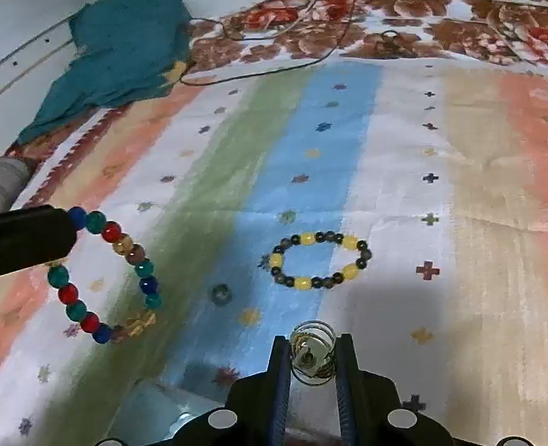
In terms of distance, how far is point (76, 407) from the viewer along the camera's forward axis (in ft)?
0.872

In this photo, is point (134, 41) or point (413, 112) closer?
point (413, 112)

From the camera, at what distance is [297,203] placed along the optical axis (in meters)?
0.389

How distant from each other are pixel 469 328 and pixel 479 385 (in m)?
0.047

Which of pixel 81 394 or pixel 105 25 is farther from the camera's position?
pixel 105 25

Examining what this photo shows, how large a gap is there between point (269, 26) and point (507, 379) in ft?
2.947

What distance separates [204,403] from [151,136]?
0.498 meters

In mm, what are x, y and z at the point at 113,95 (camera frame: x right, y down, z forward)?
(-386, -307, 789)

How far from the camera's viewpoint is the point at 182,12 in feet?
3.125

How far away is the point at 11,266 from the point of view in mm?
102

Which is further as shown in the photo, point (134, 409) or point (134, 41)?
point (134, 41)

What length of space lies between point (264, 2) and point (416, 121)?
2.266 ft

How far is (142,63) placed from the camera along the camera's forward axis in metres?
0.797

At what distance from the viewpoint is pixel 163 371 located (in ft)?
0.919

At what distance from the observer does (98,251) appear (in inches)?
16.30

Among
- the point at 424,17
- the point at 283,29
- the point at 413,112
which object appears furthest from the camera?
the point at 283,29

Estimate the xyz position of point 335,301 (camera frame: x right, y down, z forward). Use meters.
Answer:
(0.049, 0.063, 0.291)

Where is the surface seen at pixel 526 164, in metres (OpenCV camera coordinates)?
(0.282, -0.075, 0.347)

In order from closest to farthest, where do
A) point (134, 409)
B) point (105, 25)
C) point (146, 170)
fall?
1. point (134, 409)
2. point (146, 170)
3. point (105, 25)

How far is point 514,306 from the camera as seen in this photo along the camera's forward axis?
23.9 centimetres

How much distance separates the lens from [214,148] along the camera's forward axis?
51.1cm

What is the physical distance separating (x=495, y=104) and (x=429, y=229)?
28.3 cm

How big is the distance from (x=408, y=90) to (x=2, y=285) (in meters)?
0.669
